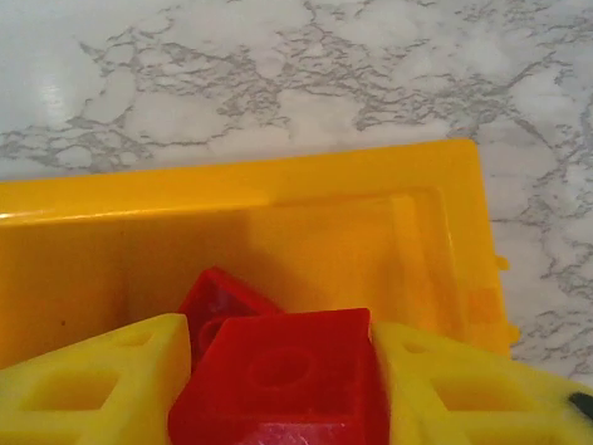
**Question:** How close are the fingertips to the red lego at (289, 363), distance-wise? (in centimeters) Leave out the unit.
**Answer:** 1.0

